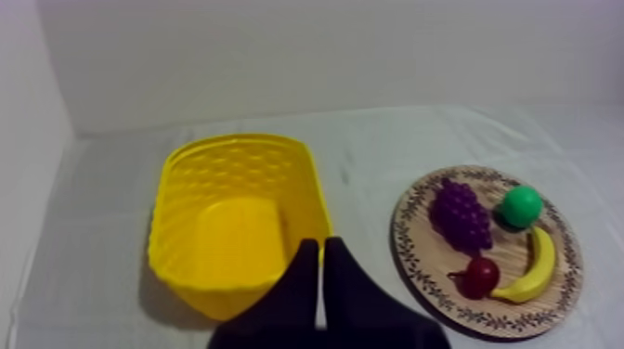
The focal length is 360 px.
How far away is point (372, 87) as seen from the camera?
717 mm

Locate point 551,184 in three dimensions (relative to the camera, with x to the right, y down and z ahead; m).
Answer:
(0.469, 0.014, 0.590)

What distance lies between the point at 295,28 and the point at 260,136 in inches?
9.71

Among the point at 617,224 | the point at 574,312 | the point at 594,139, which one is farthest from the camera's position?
the point at 594,139

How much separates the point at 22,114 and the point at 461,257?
2.372 ft

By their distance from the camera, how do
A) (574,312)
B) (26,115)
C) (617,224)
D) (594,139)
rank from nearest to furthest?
(574,312)
(26,115)
(617,224)
(594,139)

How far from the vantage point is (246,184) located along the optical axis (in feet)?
1.739

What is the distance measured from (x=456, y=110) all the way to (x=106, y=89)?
2.430ft

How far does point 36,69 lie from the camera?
478 mm

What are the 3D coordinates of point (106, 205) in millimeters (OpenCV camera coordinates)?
(-335, 46, 517)

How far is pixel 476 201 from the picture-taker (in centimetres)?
48.5

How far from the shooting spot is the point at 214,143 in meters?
0.477

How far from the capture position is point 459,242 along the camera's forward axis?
478mm

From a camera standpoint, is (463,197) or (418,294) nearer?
(418,294)

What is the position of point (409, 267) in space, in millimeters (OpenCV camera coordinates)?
(127, 119, 449)

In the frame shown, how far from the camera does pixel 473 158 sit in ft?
2.088

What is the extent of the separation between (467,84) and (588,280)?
0.506 m

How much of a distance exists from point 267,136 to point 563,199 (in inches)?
21.72

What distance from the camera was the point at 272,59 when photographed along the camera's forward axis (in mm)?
638

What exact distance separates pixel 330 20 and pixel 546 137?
558 millimetres

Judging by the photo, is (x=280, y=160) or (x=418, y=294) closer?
(x=418, y=294)

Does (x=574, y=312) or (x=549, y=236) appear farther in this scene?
(x=549, y=236)

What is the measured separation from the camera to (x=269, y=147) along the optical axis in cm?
49.5
